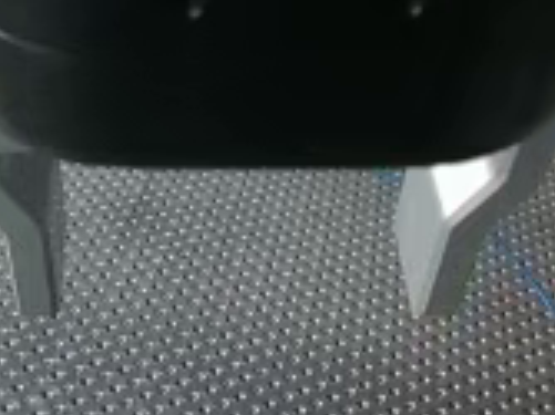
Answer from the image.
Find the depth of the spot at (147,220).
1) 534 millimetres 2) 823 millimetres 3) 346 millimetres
2
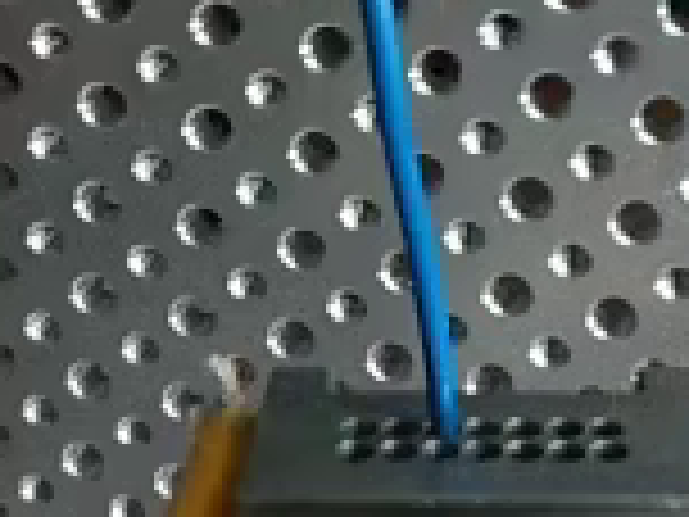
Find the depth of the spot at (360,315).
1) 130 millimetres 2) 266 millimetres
2
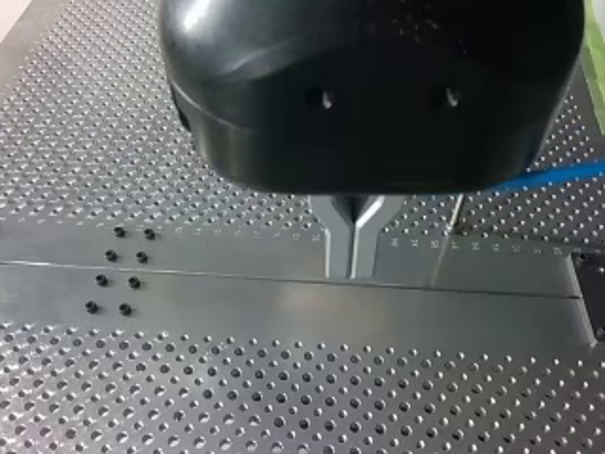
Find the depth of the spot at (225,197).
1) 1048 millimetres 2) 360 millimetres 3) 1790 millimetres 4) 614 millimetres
4
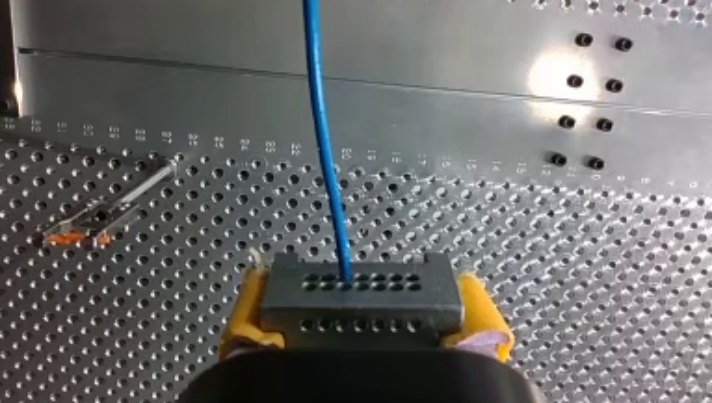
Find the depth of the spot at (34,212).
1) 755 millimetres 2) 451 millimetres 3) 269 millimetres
2
